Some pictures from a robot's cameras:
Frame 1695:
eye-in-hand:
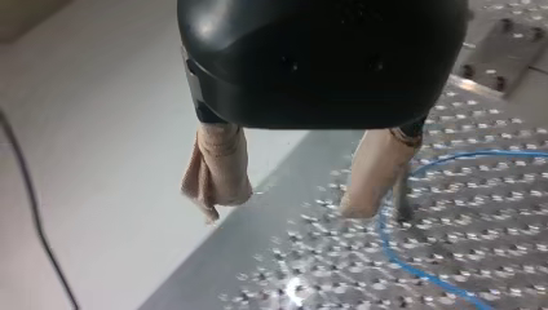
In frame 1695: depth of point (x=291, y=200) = 0.339 m
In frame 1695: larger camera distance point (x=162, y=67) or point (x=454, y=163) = point (x=162, y=67)
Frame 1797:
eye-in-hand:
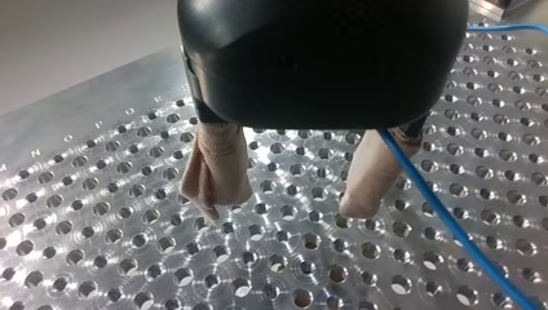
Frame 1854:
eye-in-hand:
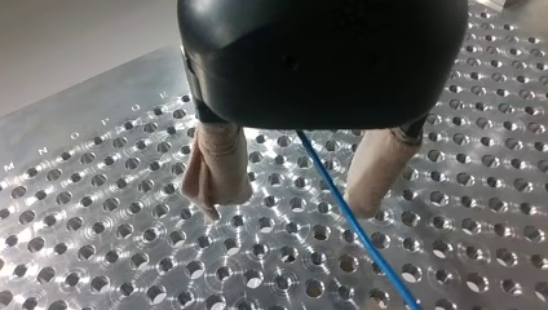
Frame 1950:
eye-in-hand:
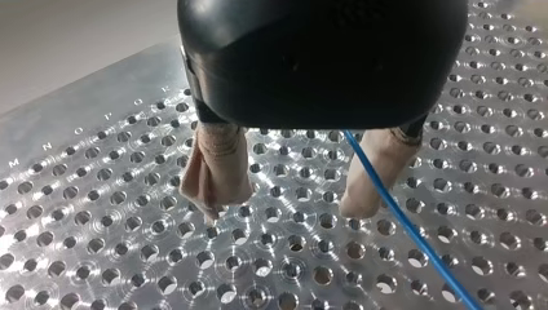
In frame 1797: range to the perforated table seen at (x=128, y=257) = 0.193 m
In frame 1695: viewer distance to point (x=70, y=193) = 0.397 m
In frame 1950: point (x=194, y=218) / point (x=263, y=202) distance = 0.036 m
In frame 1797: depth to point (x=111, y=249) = 0.196 m
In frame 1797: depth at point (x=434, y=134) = 0.230 m
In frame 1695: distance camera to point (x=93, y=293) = 0.326 m
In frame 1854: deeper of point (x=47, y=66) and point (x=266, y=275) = point (x=47, y=66)
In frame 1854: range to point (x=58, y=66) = 0.291 m
